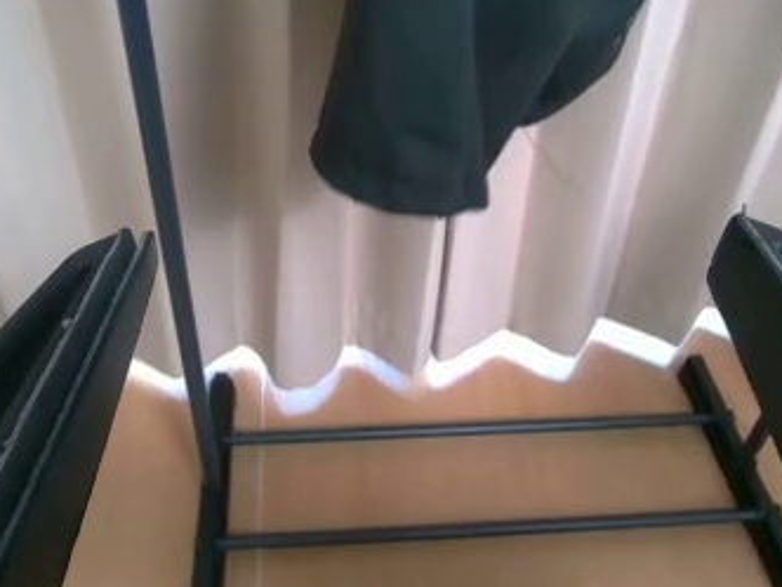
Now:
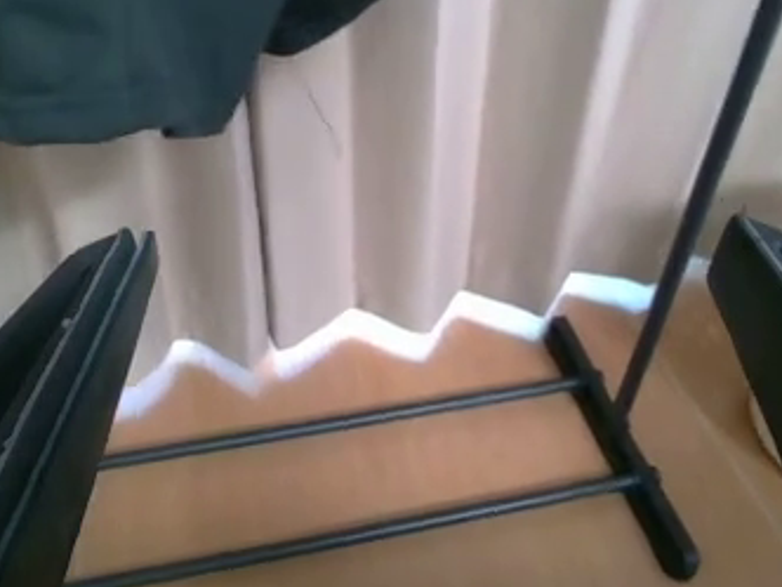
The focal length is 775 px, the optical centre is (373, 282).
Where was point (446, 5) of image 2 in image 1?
[635, 75]
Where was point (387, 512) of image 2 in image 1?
[525, 514]
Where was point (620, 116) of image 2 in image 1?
[777, 178]
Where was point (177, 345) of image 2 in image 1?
[346, 350]
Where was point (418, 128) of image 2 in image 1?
[592, 177]
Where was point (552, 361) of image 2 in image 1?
[685, 397]
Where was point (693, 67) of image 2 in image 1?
out of view
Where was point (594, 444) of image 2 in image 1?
[721, 477]
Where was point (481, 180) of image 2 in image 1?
[638, 224]
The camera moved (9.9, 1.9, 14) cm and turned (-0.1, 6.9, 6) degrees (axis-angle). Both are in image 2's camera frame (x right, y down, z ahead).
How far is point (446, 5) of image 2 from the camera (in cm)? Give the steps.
In image 1: (635, 75)
Lens distortion: small
Corrected for the turn = (635, 75) rotated by (0.1, -6.9, -6) degrees = (513, 59)
Shift in x = 513 - 446 = 67 px
Pixels from centre = 513 - 373 = 140 px
Depth = (focal length * move right - pixels from centre * move ahead) / shift = (775 * 9.9 - 140 * 14) / 67 = (7672.5 - 1960) / 67 = 5712.5 / 67 = 85.3 cm
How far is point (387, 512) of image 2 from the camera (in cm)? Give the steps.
In image 1: (525, 514)
Lens distortion: small
Corrected for the turn = (525, 514) rotated by (0.1, -6.9, -6) degrees = (453, 496)
Shift in x = 453 - 387 = 66 px
Pixels from centre = 453 - 373 = 80 px
Depth = (focal length * move right - pixels from centre * move ahead) / shift = (775 * 9.9 - 80 * 14) / 66 = (7672.5 - 1120) / 66 = 6552.5 / 66 = 99.3 cm
